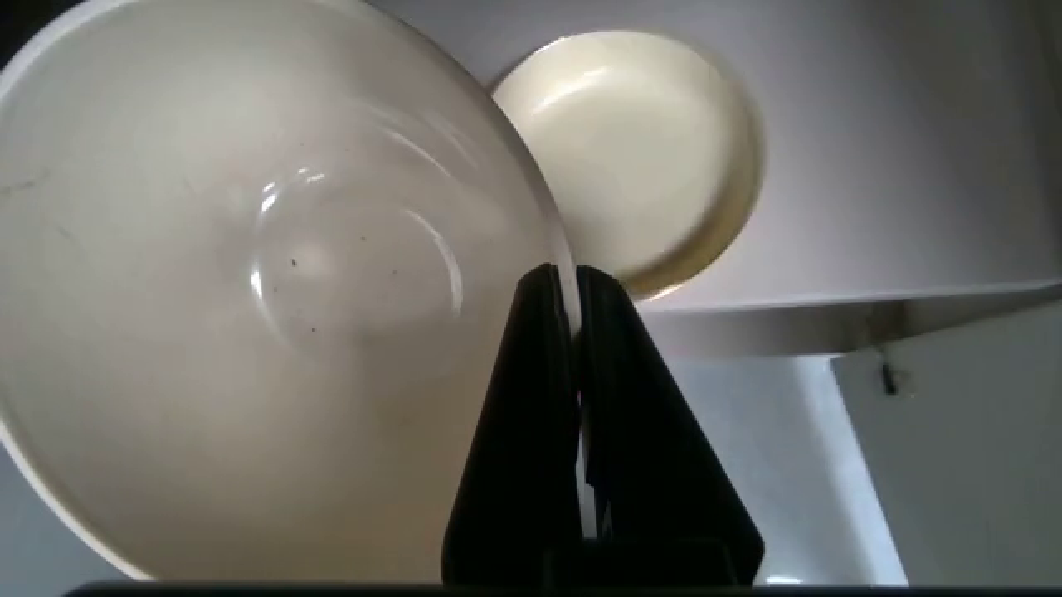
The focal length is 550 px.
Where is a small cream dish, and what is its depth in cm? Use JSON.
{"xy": [639, 158], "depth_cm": 26.7}
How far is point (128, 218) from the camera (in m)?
0.154
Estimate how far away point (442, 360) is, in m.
0.170
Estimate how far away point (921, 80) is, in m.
0.249
